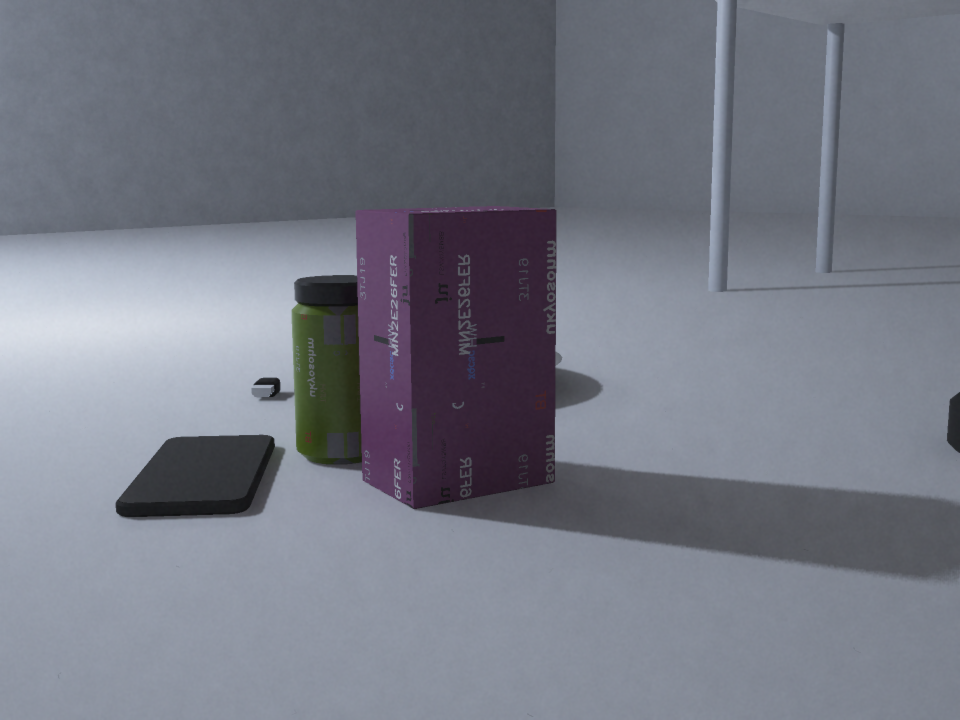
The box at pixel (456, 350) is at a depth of 0.613 m.
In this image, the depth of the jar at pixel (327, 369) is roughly 0.690 m.
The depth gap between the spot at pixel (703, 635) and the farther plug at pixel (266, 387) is 0.456 m.
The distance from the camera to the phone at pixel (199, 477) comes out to 0.651 m.
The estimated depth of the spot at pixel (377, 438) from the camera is 0.645 m.
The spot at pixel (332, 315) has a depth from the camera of 0.684 m.
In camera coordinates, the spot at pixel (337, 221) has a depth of 3.846 m.
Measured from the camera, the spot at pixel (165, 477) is 0.651 m away.
